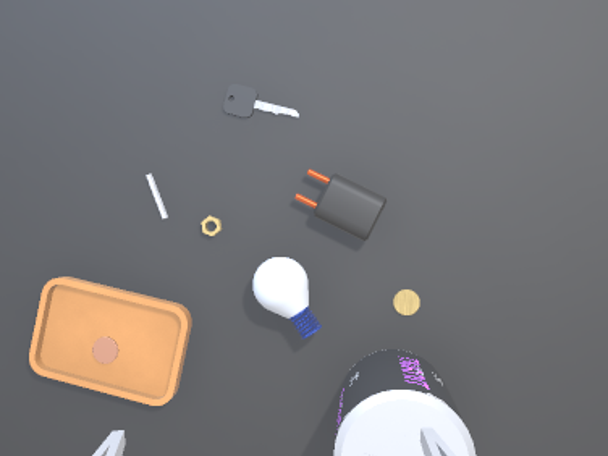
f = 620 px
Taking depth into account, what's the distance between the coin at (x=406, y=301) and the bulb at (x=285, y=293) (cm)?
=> 8.8cm
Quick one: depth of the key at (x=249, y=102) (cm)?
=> 43.9cm
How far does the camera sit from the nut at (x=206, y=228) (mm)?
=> 442mm
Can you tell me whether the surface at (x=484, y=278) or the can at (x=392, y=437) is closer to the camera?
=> the can at (x=392, y=437)
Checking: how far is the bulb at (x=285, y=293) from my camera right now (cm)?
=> 40.6cm
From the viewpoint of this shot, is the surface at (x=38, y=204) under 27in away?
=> yes
